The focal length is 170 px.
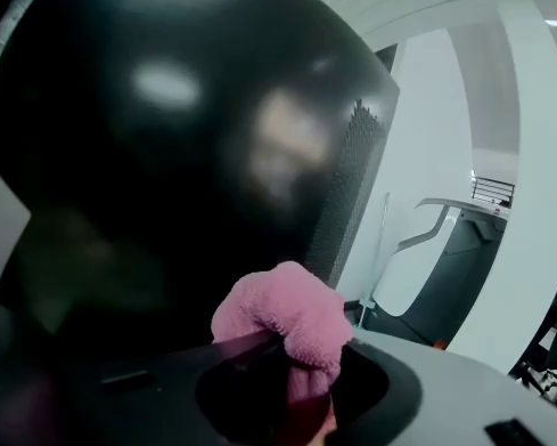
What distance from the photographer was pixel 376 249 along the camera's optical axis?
118.3 cm

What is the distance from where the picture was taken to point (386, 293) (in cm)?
97.4

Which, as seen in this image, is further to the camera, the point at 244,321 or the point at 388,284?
the point at 388,284

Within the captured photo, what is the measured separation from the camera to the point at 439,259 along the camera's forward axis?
702 millimetres

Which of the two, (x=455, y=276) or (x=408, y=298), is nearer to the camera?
(x=455, y=276)

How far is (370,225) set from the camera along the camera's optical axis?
111.4 centimetres

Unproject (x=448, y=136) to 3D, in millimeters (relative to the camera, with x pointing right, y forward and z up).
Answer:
(1816, 1272, 1043)

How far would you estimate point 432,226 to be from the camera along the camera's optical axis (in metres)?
0.795

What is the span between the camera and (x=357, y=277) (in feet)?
3.903

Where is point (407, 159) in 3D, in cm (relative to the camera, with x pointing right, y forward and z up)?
(98.4, 109.6, 53.3)

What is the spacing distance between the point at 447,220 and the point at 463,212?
10.5cm

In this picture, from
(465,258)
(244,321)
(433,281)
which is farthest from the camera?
(433,281)

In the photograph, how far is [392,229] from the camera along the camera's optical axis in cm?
119.5

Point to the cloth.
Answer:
(285,314)

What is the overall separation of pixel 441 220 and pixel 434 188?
3.026ft

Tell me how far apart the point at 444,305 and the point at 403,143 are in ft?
3.796

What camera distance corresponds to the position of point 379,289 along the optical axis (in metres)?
1.050

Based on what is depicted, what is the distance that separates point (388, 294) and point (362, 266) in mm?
296
